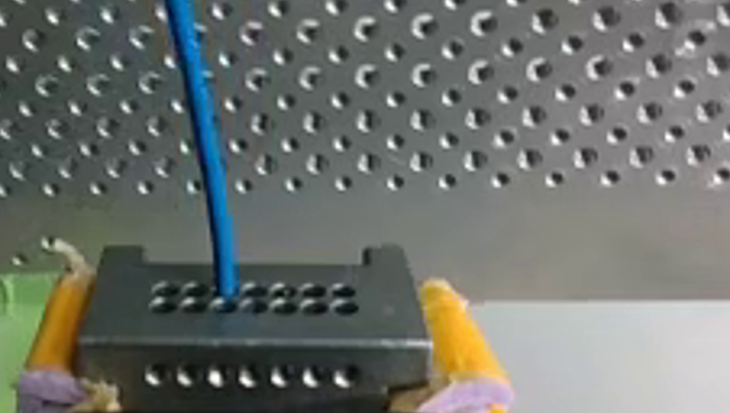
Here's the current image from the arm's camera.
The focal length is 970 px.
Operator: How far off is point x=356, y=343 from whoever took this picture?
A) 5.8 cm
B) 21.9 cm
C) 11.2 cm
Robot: C) 11.2 cm
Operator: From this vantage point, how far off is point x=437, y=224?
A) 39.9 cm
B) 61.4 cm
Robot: A) 39.9 cm
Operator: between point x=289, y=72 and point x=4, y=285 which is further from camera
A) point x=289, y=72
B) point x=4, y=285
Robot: B) point x=4, y=285
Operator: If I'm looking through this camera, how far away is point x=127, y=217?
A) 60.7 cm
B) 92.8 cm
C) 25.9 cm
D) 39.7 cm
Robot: D) 39.7 cm
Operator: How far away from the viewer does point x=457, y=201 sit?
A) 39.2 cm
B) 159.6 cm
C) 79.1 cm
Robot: A) 39.2 cm
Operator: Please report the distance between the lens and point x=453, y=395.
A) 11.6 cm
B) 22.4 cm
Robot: A) 11.6 cm
